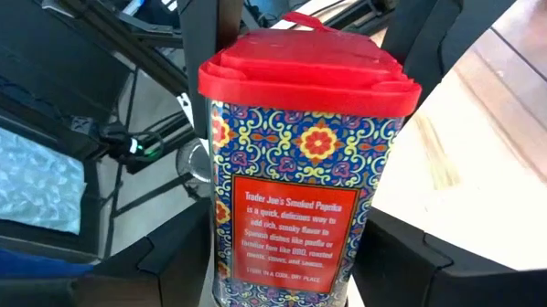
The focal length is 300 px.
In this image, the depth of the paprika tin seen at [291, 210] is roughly 2.9 inches.
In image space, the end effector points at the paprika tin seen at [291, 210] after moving up.
